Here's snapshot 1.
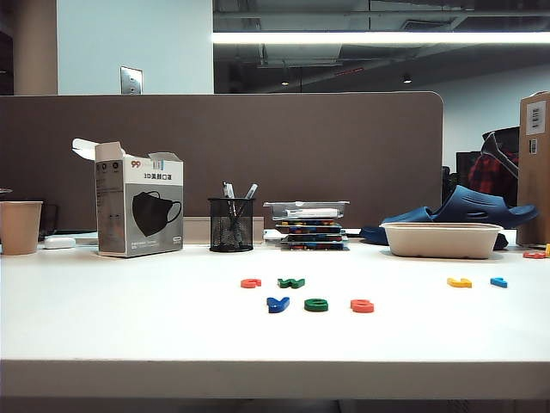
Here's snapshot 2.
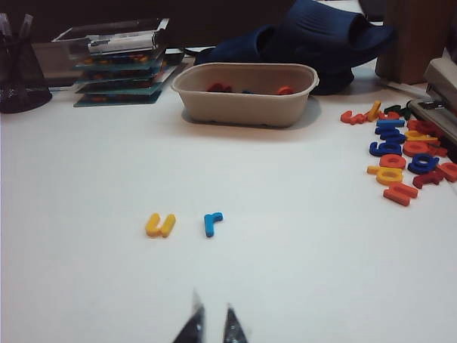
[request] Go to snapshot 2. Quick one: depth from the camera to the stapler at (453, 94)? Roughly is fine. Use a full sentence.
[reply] In camera coordinates, the stapler at (453, 94) has a depth of 37 cm.
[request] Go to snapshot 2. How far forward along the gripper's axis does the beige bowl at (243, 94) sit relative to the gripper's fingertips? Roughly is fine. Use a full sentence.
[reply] Along the gripper's pointing direction, the beige bowl at (243, 94) lies ahead of the fingertips by 34 cm.
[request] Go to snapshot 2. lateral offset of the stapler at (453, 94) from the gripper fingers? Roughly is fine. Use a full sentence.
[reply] The lateral shift required before the jaws line up with the stapler at (453, 94) is 23 cm to the right.
